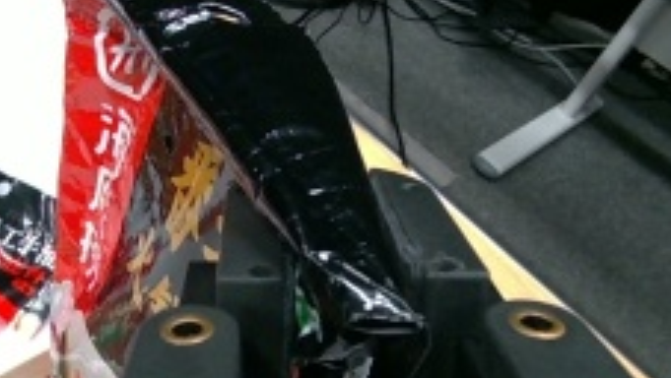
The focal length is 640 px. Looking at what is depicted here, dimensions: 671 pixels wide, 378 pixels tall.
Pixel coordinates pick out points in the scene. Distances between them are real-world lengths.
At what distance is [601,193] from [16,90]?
1.48m

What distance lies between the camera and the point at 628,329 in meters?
1.35

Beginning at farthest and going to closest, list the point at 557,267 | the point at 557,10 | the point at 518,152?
the point at 557,10, the point at 518,152, the point at 557,267

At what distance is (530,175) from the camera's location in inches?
61.44

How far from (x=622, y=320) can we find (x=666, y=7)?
69.4 centimetres

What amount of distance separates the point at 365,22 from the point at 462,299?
5.766 feet

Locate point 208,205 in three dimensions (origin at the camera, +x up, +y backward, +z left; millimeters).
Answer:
(-3, -120, 24)

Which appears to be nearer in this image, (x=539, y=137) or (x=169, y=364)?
(x=169, y=364)

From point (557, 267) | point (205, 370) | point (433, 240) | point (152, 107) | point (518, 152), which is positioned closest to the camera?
point (205, 370)

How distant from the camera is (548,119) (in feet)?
5.47

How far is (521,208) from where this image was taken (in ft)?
4.86

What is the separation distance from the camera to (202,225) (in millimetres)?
123

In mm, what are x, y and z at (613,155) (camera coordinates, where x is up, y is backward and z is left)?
(88, -1717, -705)

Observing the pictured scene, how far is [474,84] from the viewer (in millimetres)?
1735

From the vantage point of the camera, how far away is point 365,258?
8.1cm

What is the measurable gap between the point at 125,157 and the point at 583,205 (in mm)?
1526

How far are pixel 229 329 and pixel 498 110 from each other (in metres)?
1.69

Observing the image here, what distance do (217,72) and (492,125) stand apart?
1606mm

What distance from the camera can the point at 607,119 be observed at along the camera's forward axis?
181.7 cm

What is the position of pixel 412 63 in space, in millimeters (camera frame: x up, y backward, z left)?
(330, -1712, -198)

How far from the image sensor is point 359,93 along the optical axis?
1572 mm

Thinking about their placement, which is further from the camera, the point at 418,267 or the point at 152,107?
the point at 152,107

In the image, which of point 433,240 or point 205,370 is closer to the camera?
point 205,370
